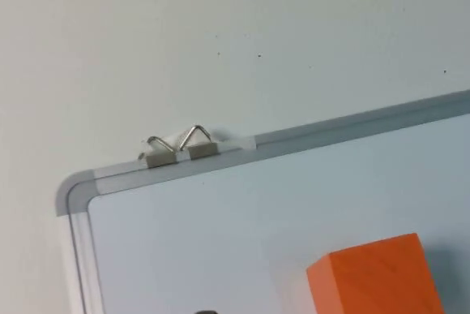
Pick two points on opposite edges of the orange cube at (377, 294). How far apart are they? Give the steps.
True size ≈ 7.0 cm
Edge pixels: (316, 312), (433, 278)
Size in the image = sqrt((433 - 316)^2 + (312 - 278)^2) = 122 px
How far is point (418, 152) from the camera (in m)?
0.34
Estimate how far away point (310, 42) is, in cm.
37.5
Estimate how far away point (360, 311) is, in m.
0.25
